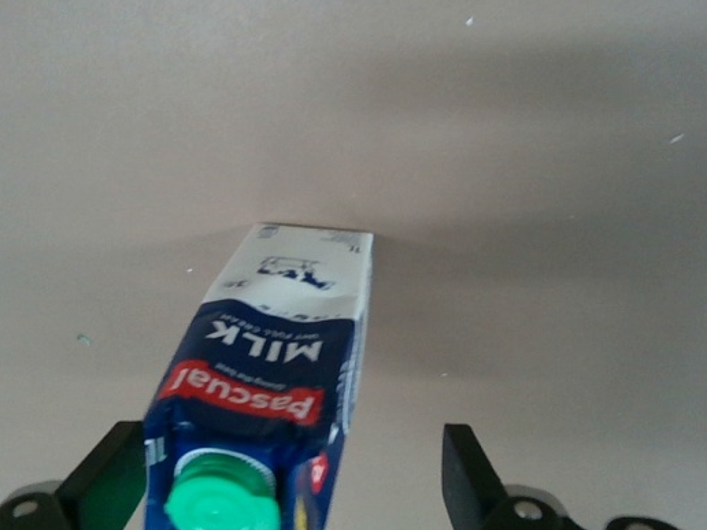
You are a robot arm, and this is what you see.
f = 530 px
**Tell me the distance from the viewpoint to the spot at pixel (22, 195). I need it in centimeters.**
~32.7 cm

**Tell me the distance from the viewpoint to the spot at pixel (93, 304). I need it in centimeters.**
~35.6 cm

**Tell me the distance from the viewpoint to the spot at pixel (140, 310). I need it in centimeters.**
~35.5 cm

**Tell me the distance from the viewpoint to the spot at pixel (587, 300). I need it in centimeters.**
~33.2 cm

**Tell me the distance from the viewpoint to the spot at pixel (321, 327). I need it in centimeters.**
~21.6 cm

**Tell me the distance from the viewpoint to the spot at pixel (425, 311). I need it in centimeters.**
~34.2 cm

